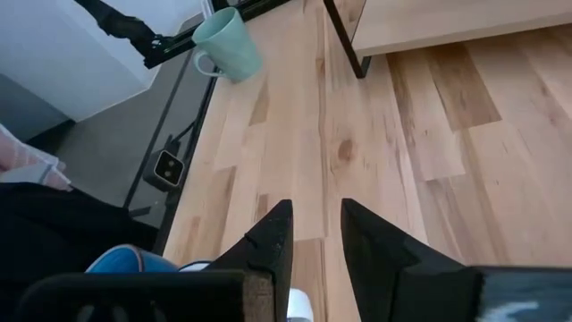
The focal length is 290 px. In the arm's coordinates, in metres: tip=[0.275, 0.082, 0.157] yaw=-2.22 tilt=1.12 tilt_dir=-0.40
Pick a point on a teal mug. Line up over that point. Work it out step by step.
Teal mug: at (221, 37)
Spot straight below the gripper: (403, 311)
Error right in the picture ≈ -0.166 m
Error up in the picture ≈ 0.386 m
Picture right, in the arm's axes = (cos(yaw), sin(yaw)) = (cos(-2.22), sin(-2.22)) = (-0.605, -0.797)
Picture up, in the arm's axes = (-sin(yaw), cos(yaw)) = (0.797, -0.605)
Move = error right · picture right + error up · picture up = -0.166 · (-0.605, -0.797) + 0.386 · (0.797, -0.605) = (0.408, -0.101) m
Target = tip + move = (0.275, 0.082) + (0.408, -0.101) = (0.683, -0.019) m
Length of the move = √(0.408² + (-0.101)²) = 0.420 m
Lined up to begin with (within 0.02 m)? 0.420 ≥ 0.02, so no
